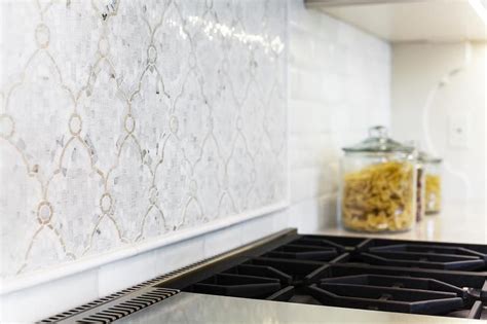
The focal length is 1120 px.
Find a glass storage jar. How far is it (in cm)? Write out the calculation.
Position in the image: (378, 185)
Edges: (375, 231), (381, 127)
Size in pixels = sqrt((381 - 375)^2 + (231 - 127)^2) = 104 px
Real size: about 23.7 cm
Depth = focal length * real size / size in pixels = 1120 * 23.7 / 104 = 255.2 cm
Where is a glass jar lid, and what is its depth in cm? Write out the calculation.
Position in the image: (379, 143)
Edges: (344, 147), (413, 146)
Size in pixels = sqrt((413 - 344)^2 + (147 - 146)^2) = 69 px
Real size: about 15.9 cm
Depth = focal length * real size / size in pixels = 1120 * 15.9 / 69 = 258.1 cm
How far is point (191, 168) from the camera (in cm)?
200.4
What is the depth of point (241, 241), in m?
2.205
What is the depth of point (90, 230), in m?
1.762
